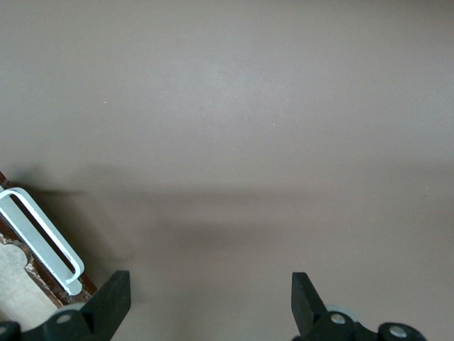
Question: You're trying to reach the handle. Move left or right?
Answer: Left.

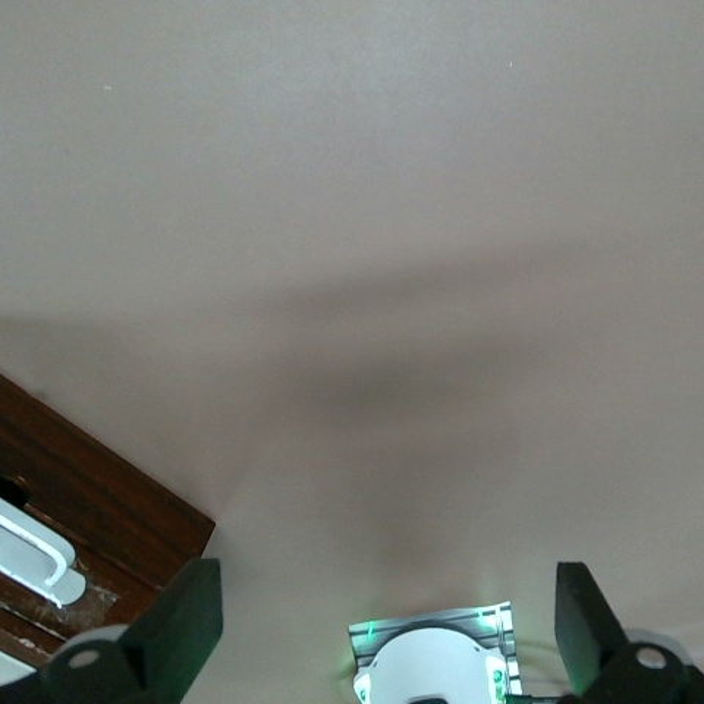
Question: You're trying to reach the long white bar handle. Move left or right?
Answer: Left.

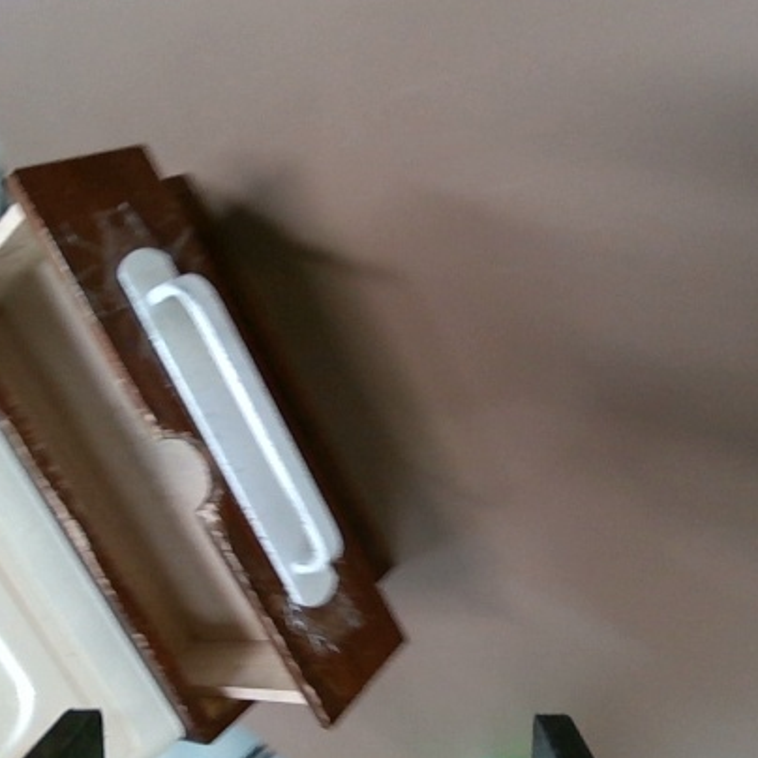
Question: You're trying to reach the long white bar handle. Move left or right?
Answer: Left.

